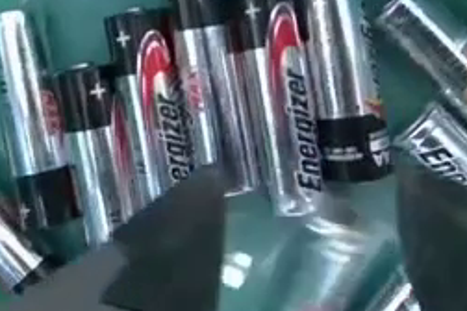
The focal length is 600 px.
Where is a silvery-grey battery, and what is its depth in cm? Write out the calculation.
Pixel: (28, 104)
Edges: (8, 11), (51, 227)
Span in pixels = sqrt((51 - 8)^2 + (227 - 11)^2) = 220 px
Actual span ≈ 4.7 cm
Distance = focal length * actual span / span in pixels = 600 * 4.7 / 220 = 12.8 cm
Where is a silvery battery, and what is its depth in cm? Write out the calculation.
Pixel: (271, 30)
Edges: (250, 104), (312, 93)
Span in pixels = sqrt((312 - 250)^2 + (104 - 93)^2) = 63 px
Actual span ≈ 1.3 cm
Distance = focal length * actual span / span in pixels = 600 * 1.3 / 63 = 12.4 cm
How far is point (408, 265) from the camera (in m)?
0.10
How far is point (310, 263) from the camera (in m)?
0.13
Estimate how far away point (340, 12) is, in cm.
11.9
